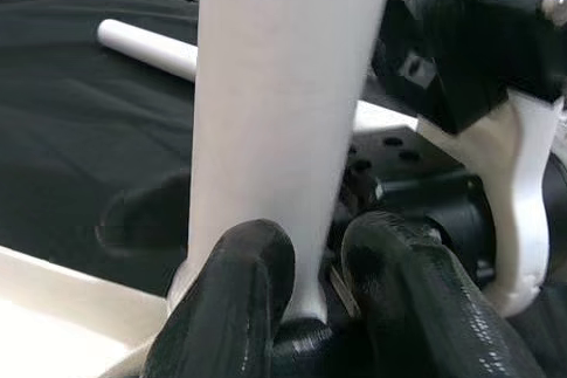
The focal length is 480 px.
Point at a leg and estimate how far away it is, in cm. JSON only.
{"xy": [284, 80], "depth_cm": 8.6}
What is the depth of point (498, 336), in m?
0.060
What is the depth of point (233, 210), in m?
0.101
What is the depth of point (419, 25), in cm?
9.7
